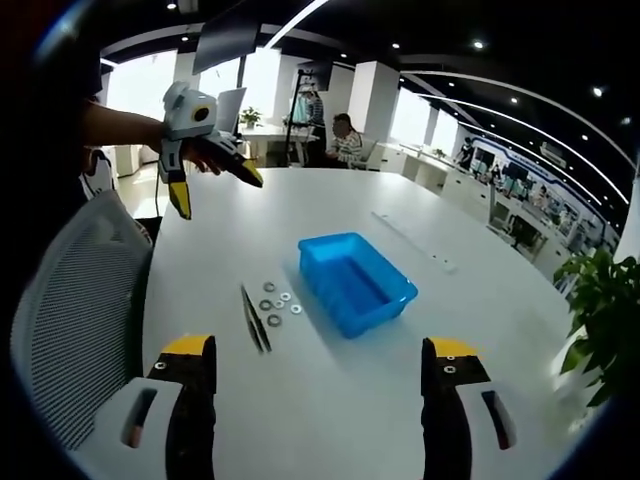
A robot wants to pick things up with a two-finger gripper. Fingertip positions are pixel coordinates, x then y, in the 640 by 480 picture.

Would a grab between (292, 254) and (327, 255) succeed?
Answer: No

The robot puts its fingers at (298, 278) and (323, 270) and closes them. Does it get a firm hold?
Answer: Yes

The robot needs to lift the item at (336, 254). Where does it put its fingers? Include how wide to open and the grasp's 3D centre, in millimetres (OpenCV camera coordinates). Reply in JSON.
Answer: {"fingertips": [[371, 306], [397, 332]], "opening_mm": 54, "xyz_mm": [85, 101, 265]}

